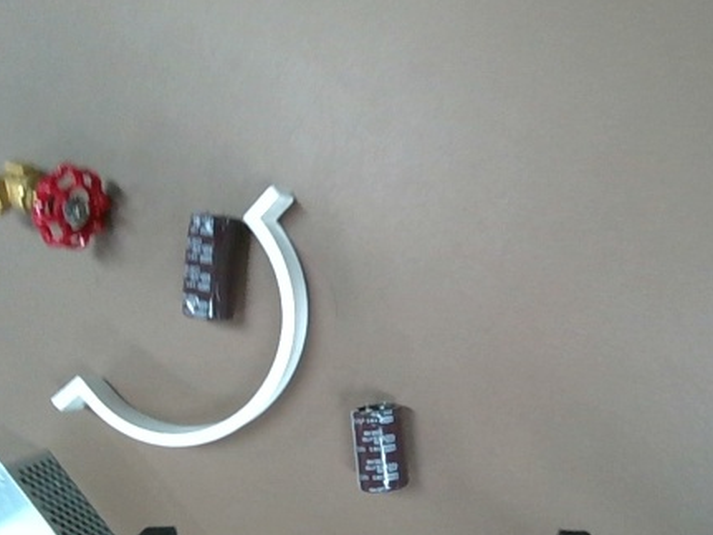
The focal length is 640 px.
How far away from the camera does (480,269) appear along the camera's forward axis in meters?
0.368

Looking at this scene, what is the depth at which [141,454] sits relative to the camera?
42.1 cm

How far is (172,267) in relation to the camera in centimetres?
41.6

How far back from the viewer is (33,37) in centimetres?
44.0

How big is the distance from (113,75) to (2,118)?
0.277 ft

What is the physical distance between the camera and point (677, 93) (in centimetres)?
34.3

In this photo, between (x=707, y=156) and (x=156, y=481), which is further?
(x=156, y=481)

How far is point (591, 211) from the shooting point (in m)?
0.353

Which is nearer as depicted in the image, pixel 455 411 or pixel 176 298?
pixel 455 411

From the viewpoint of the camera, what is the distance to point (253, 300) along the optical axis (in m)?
0.403

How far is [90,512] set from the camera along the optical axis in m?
0.426

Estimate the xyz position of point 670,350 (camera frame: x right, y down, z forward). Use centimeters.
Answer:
(17.5, 4.6, 34.1)

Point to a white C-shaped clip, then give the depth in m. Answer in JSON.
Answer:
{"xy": [230, 424], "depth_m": 0.384}

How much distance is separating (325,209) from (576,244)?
14.8 centimetres

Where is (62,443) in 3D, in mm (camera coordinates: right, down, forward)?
(-197, 118, 436)

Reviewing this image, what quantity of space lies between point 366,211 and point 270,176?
64 mm

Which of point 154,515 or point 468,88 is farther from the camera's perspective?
point 154,515

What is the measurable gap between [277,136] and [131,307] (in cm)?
14.4
